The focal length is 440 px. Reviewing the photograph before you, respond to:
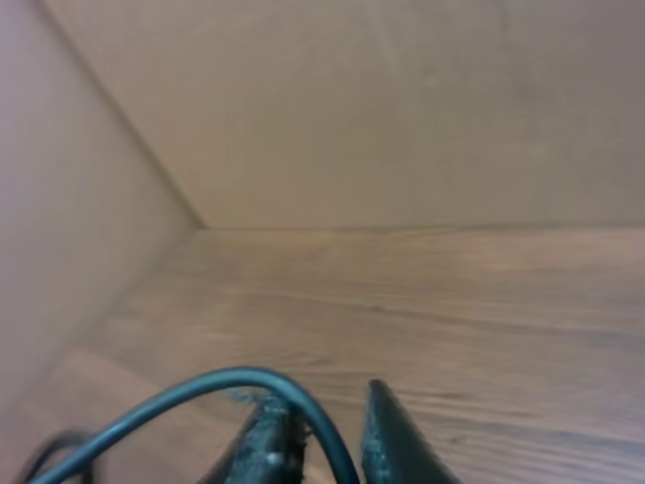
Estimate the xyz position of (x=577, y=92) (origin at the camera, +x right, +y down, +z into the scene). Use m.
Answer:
(0.256, -0.150, 0.423)

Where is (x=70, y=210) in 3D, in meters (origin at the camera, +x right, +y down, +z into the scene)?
(-0.541, -0.068, 0.958)

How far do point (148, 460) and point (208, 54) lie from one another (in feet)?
1.930

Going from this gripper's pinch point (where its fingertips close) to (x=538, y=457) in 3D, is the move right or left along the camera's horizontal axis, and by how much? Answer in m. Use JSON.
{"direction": "right", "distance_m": 0.175}

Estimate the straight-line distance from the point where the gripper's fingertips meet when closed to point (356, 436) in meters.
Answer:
0.395

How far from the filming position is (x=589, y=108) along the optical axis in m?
0.427

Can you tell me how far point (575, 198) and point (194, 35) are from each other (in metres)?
0.589

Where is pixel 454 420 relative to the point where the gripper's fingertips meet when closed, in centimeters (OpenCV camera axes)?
(12.3, 13.6, 31.8)

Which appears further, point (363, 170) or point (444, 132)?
point (363, 170)

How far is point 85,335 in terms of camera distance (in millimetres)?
978

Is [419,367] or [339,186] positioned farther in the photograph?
[339,186]

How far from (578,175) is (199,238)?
2.798 feet

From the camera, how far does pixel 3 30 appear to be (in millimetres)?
882

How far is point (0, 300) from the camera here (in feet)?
2.859

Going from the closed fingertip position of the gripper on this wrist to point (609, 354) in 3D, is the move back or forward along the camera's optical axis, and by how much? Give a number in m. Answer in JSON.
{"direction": "forward", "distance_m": 0.291}

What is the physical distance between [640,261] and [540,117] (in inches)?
7.25

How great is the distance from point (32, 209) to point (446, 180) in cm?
82.6

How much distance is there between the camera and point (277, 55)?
0.608 metres

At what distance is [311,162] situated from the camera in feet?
2.365

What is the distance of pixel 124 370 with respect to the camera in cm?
78.1

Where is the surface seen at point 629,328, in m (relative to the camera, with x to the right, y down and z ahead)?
(0.288, 0.081, 0.394)

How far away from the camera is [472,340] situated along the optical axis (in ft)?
1.545

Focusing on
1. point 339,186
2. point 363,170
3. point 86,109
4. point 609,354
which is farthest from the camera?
point 86,109

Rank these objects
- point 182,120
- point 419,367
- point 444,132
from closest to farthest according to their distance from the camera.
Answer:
point 419,367 → point 444,132 → point 182,120

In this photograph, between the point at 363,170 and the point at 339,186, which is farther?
the point at 339,186

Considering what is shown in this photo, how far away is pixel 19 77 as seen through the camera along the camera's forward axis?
898 mm

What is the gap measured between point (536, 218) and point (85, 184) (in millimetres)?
913
